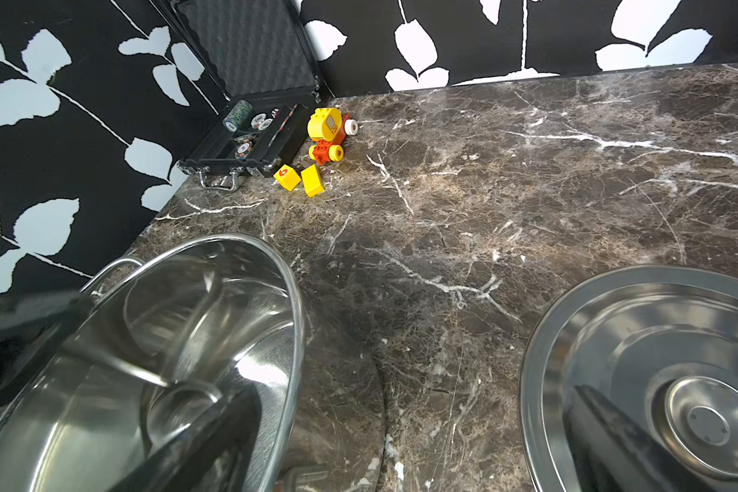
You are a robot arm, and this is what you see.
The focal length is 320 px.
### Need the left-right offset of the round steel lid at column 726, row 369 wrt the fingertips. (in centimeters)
right 25 centimeters

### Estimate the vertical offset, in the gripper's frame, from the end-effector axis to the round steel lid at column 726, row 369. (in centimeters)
down 12 centimeters

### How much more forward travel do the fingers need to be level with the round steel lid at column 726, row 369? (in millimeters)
roughly 108 millimeters

